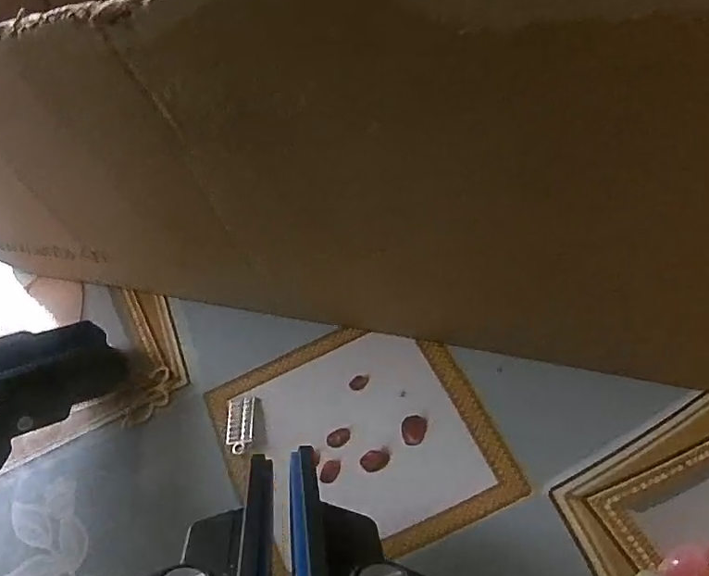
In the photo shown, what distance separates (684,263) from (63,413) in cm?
16.5

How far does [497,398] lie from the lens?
0.143 meters

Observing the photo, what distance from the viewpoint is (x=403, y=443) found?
14.3 centimetres

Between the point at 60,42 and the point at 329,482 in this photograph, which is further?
the point at 329,482

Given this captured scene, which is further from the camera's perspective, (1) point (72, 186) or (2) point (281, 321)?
(2) point (281, 321)

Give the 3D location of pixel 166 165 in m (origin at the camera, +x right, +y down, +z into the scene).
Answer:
(-0.042, -0.029, 0.124)

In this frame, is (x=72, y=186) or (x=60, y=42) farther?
(x=72, y=186)

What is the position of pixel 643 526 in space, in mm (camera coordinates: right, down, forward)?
(70, 54, 114)

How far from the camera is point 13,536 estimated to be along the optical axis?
0.492 ft

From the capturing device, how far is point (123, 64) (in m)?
0.097

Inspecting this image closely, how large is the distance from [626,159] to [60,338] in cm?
16.4

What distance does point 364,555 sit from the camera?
89mm

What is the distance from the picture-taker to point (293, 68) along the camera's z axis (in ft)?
0.291

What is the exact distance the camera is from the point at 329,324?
0.170 meters

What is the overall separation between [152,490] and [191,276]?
6.6 cm

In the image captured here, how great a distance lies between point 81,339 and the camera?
0.169 m

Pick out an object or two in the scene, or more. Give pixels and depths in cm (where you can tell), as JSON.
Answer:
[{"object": "chain", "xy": [154, 388]}, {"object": "tall torn-rimmed box", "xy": [467, 137], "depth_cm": 9.1}]

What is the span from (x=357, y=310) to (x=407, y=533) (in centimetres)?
6.1
